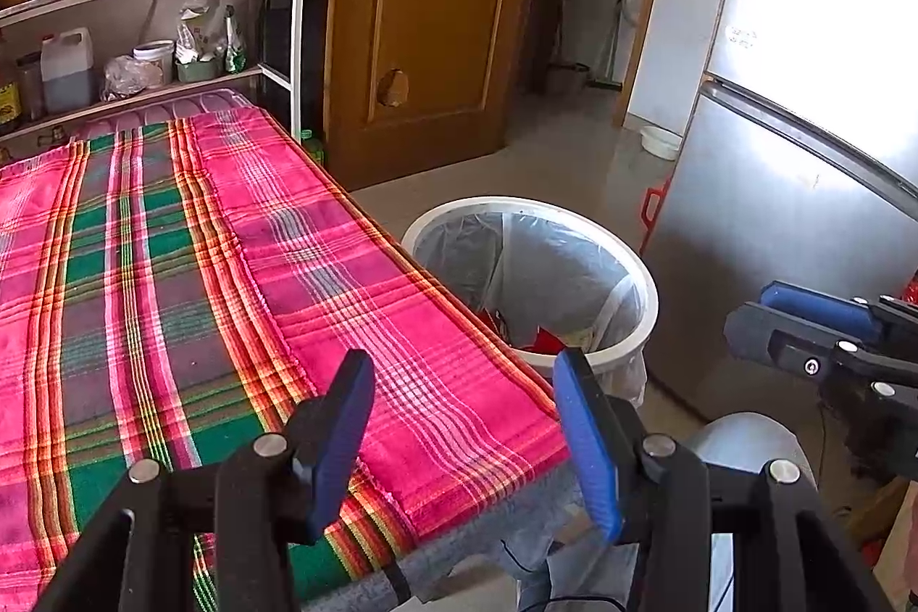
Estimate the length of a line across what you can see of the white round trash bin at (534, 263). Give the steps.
Actual size ≈ 25.3 cm
Edges: (463, 199), (644, 367)
Size in the image = √((644 − 463)² + (367 − 199)²) = 247 px
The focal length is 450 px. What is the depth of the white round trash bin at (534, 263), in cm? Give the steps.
Distance = focal length × actual size / size in the image = 450 × 25.3 / 247 = 46.1 cm
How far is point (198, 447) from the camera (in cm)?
16.8
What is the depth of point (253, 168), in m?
0.393
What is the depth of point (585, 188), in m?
1.690
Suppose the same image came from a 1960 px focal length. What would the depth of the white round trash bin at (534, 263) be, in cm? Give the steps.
Distance = focal length × actual size / size in the image = 1960 × 25.3 / 247 = 200.8 cm
